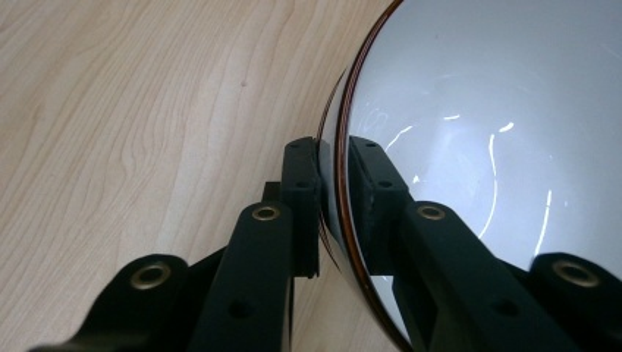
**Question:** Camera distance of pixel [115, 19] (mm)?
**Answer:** 243 millimetres

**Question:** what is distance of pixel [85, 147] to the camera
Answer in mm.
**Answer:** 212 millimetres

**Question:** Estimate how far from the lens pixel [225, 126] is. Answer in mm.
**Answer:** 222 millimetres

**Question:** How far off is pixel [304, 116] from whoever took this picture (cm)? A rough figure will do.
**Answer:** 23 centimetres

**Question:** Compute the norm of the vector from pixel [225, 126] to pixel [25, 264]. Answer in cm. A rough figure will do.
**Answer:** 14 centimetres

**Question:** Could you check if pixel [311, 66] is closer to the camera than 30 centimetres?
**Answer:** yes

